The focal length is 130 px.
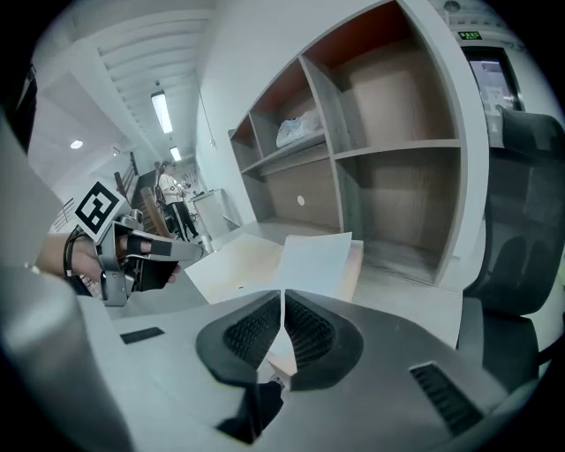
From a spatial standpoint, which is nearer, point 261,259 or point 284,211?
point 261,259

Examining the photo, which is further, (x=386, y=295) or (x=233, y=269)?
(x=233, y=269)

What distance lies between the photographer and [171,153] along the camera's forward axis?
108.50 inches

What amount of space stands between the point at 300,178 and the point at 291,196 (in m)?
0.126

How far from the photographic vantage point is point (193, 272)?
0.431 m

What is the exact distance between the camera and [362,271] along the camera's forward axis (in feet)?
0.971

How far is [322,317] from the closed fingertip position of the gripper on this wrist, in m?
0.053

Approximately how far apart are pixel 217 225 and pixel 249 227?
3.782 ft

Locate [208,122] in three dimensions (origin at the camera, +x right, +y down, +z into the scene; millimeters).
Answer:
(-915, -1304, 1303)

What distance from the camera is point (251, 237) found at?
607mm

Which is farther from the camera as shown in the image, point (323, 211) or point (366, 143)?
point (323, 211)

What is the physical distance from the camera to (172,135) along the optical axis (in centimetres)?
225.7

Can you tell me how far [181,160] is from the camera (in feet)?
10.219

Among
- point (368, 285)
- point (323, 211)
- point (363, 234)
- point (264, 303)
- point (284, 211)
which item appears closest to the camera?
point (264, 303)

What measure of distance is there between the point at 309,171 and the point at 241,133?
455 mm

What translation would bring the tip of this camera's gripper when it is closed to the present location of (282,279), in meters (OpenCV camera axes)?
(0.009, 0.094, 0.244)

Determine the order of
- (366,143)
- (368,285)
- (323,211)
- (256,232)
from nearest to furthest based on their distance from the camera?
(368,285)
(366,143)
(323,211)
(256,232)

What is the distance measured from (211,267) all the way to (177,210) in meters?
1.986

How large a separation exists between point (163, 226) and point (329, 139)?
2.763 meters

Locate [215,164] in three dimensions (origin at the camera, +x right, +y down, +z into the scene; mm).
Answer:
(-974, -908, 1761)

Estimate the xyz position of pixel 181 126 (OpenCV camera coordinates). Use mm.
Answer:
(-2233, -2214, 2137)

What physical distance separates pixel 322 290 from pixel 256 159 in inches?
30.76

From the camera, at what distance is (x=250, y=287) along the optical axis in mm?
350

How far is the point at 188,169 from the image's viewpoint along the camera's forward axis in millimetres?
3284

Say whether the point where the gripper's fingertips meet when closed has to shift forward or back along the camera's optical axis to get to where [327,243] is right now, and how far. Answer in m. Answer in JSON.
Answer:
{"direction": "forward", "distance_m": 0.235}

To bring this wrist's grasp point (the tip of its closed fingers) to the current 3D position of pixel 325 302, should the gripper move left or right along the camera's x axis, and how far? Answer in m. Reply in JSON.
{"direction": "right", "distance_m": 0.036}

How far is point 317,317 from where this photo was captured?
6.6cm
